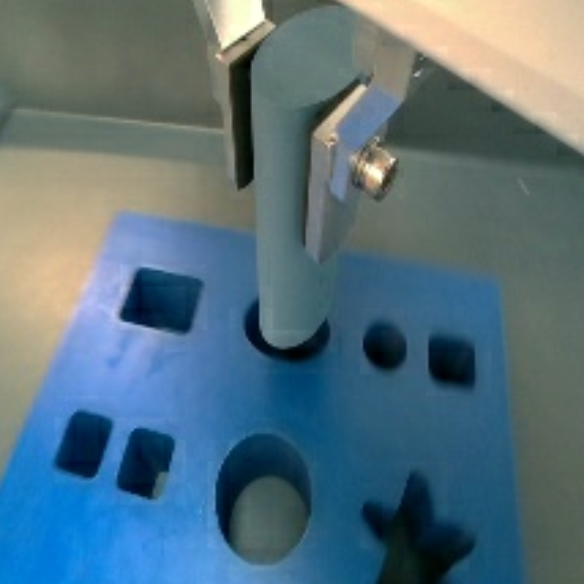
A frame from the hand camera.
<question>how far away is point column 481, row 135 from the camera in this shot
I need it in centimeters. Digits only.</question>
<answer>34.0</answer>
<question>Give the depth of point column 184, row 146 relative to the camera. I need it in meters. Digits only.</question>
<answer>0.364</answer>
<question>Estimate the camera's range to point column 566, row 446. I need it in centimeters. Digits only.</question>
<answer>24.8</answer>
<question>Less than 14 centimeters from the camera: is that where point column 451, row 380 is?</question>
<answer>no</answer>
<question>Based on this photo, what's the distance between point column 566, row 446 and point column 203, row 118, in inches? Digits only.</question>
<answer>12.5</answer>
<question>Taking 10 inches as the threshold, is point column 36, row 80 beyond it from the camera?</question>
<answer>yes</answer>
